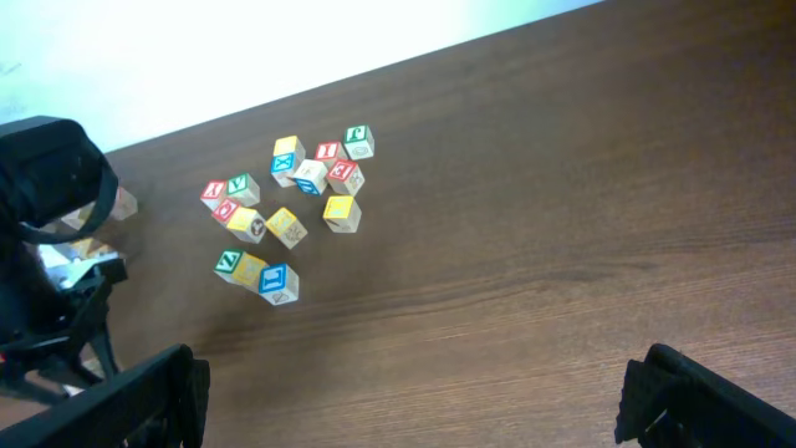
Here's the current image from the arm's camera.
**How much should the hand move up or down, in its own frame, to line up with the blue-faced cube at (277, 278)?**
Down 15.5 centimeters.

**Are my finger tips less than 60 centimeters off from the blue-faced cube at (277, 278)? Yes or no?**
Yes.

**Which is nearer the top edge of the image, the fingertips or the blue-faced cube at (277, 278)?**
The blue-faced cube at (277, 278).

